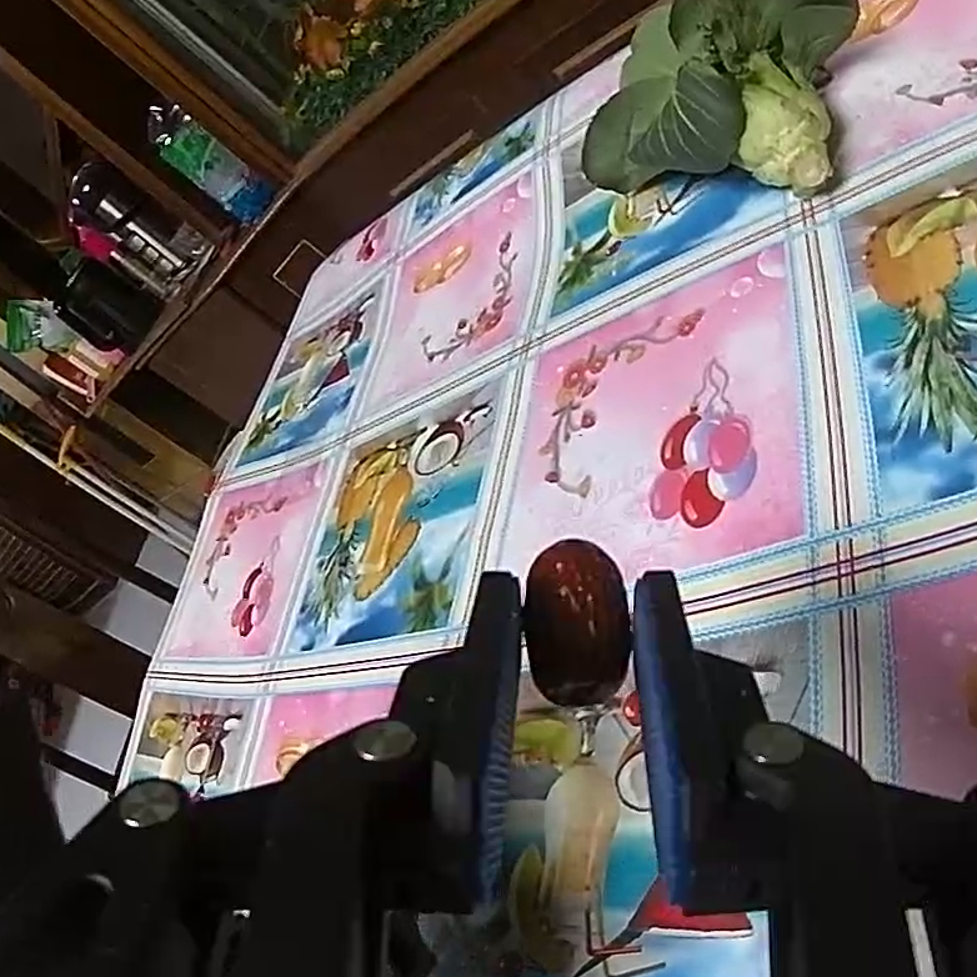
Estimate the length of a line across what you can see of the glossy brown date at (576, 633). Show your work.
Actual span ~ 2.8 cm
Edge pixels: (568, 540), (584, 708)
Span in the image = sqrt((584 - 568)**2 + (708 - 540)**2) = 169 px
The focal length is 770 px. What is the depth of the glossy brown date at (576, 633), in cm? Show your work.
Depth = focal length * actual span / span in the image = 770 * 2.8 / 169 = 12.8 cm
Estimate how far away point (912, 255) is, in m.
0.230
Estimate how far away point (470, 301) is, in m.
0.428
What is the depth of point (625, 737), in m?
0.201
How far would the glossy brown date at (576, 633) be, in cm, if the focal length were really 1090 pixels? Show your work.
Depth = focal length * actual span / span in the image = 1090 * 2.8 / 169 = 18.1 cm
